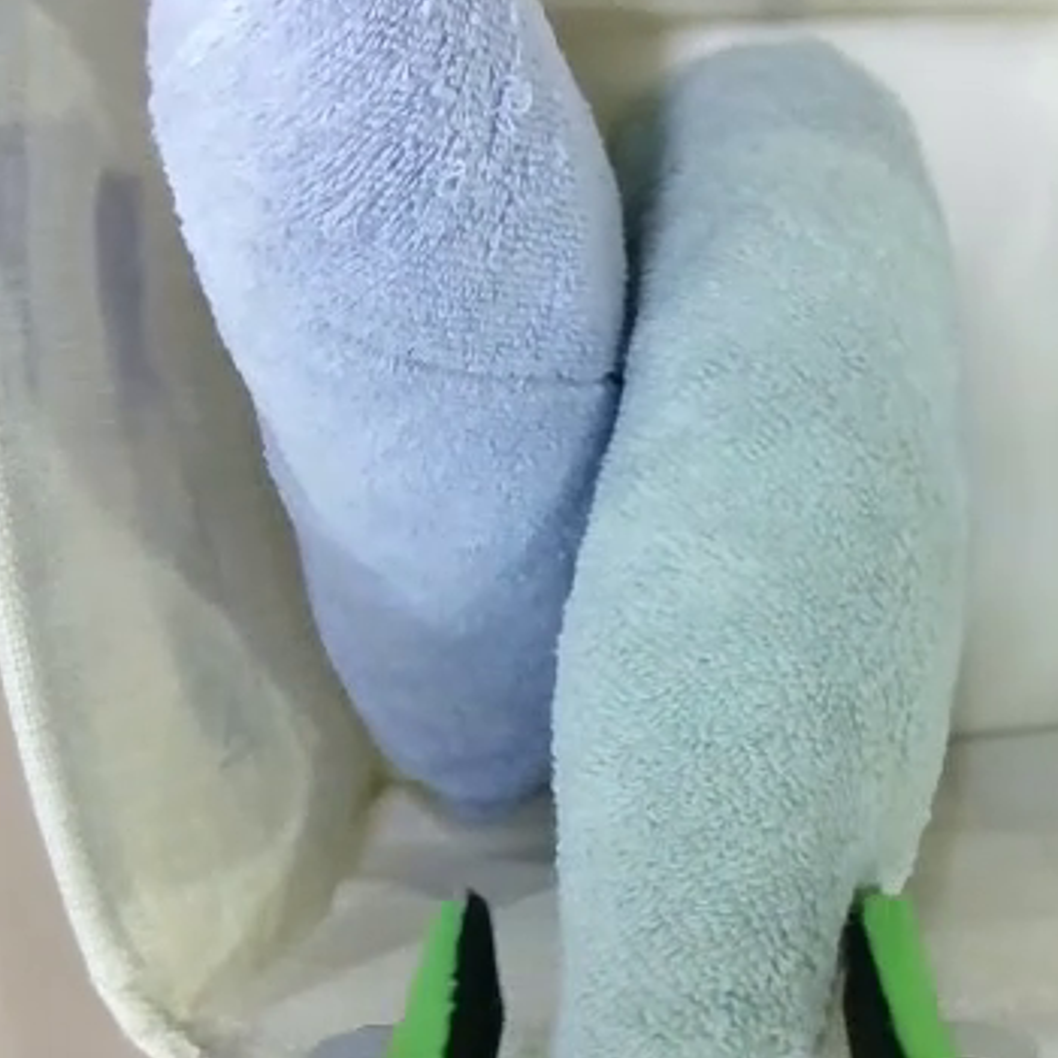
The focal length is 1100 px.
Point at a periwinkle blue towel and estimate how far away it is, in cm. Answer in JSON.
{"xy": [382, 149], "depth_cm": 13.3}
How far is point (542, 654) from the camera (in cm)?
22.3
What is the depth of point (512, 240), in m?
0.152
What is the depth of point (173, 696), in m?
0.199
